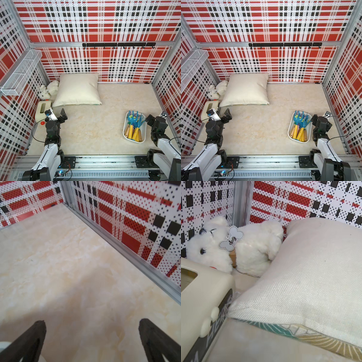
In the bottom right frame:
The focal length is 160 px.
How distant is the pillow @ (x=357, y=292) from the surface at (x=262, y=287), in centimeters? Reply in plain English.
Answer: The surface at (x=262, y=287) and the pillow @ (x=357, y=292) are 12.7 cm apart.
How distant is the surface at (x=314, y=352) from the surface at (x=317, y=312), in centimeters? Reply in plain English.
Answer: The surface at (x=317, y=312) and the surface at (x=314, y=352) are 11.4 cm apart.
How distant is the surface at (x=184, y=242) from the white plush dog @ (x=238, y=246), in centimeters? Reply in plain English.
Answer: The white plush dog @ (x=238, y=246) and the surface at (x=184, y=242) are 11.9 cm apart.
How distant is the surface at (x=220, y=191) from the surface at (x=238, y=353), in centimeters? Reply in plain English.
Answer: The surface at (x=238, y=353) and the surface at (x=220, y=191) are 37.9 cm apart.
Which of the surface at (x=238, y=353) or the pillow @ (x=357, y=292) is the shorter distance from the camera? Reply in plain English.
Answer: Of the two, the surface at (x=238, y=353) and the pillow @ (x=357, y=292), the one nearest the camera is the pillow @ (x=357, y=292).
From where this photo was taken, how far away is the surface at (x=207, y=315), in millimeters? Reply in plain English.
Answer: The range from the camera to the surface at (x=207, y=315) is 200 mm.
